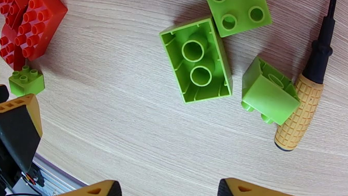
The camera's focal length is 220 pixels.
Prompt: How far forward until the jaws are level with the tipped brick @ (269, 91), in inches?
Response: Close to 1.5 in.

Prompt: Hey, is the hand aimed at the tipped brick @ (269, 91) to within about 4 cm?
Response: nope

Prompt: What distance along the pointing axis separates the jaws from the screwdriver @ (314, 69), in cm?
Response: The screwdriver @ (314, 69) is 4.3 cm ahead.

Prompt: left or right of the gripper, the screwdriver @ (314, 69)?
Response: I'm going with right.

